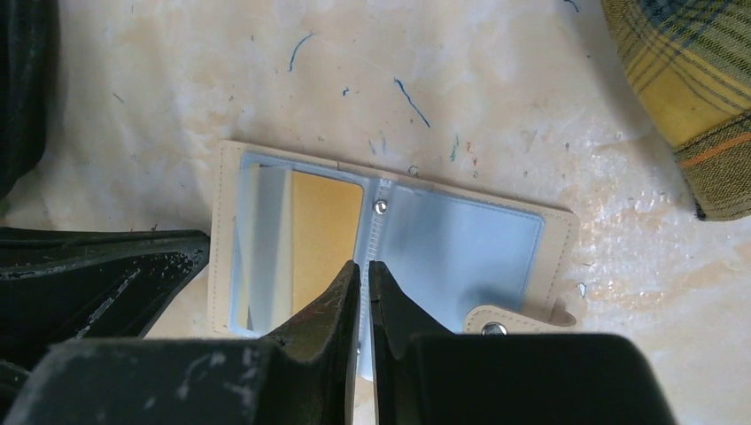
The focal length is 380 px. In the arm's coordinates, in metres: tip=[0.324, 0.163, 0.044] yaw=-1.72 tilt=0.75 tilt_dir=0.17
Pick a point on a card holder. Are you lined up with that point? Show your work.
Card holder: at (473, 247)
Going straight down, the gripper lands at: (381, 252)
Offset right in the image ≈ 0.040 m
Offset up in the image ≈ 0.005 m
Image right, in the arm's axes = (cos(yaw), sin(yaw)) = (cos(-1.72), sin(-1.72)) = (-0.149, -0.989)
Image up, in the arm's axes = (-sin(yaw), cos(yaw)) = (0.989, -0.149)
Move = offset right · image right + offset up · image up = 0.040 · (-0.149, -0.989) + 0.005 · (0.989, -0.149) = (-0.001, -0.040) m
Goal = tip + move = (0.324, 0.163) + (-0.001, -0.040) = (0.323, 0.123) m
Length of the move = √((-0.001)² + (-0.040)²) = 0.040 m
Lined up (within 0.02 m)? 0.040 ≥ 0.02, so no
